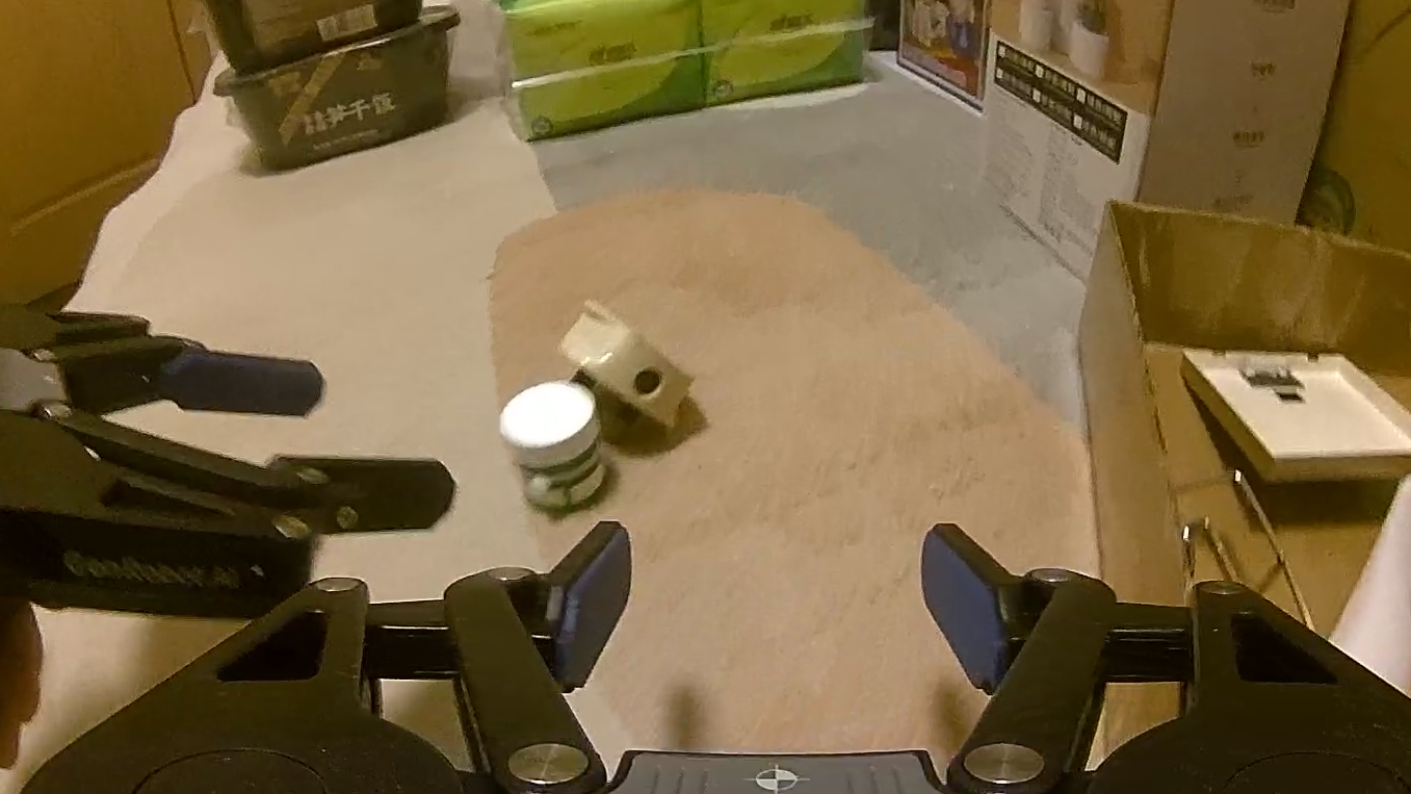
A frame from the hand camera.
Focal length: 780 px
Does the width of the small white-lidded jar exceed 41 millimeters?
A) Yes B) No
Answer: B)
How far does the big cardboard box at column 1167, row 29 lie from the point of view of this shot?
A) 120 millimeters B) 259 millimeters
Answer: B)
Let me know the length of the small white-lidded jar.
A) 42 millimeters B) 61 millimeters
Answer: A)
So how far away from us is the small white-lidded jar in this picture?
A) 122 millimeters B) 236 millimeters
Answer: B)
